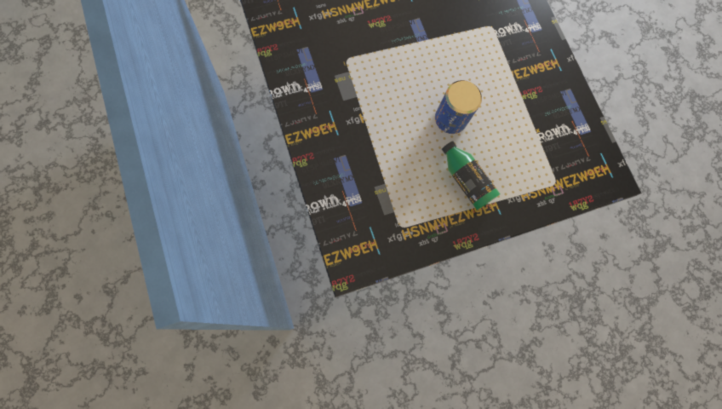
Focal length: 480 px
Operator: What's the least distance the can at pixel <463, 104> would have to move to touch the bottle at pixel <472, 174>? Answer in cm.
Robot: 2.9 centimeters
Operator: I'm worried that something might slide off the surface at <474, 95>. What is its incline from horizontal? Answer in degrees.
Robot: 0 degrees
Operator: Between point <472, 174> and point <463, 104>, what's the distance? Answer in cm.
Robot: 14.1 centimeters
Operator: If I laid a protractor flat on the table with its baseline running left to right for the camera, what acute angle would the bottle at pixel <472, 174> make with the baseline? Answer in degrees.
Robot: 57 degrees
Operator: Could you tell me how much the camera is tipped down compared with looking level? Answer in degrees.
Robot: 75 degrees
